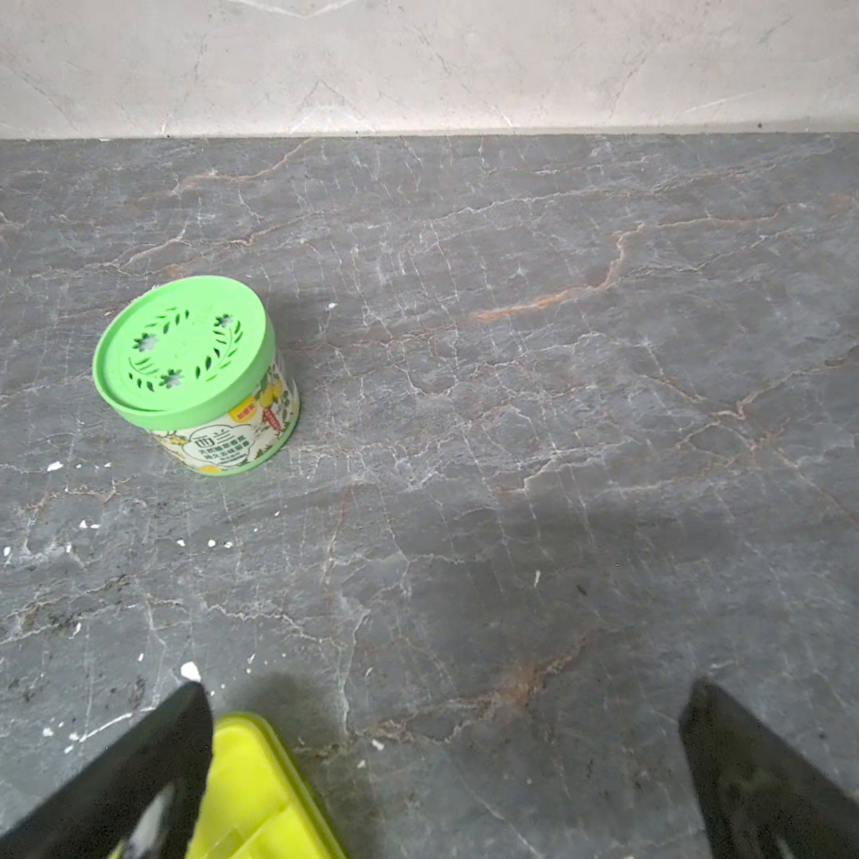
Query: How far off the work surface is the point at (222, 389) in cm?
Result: Around 5 cm.
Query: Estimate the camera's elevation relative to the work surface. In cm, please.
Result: Around 19 cm.
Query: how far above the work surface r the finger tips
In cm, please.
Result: Around 9 cm.
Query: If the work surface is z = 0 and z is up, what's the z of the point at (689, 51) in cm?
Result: Around 4 cm.
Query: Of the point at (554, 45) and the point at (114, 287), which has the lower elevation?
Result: The point at (114, 287).
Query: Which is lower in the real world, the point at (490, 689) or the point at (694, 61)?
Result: The point at (490, 689).
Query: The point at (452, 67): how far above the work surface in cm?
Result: Around 3 cm.
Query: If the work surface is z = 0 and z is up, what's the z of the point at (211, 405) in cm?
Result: Around 5 cm.
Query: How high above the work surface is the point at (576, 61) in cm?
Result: Around 3 cm.
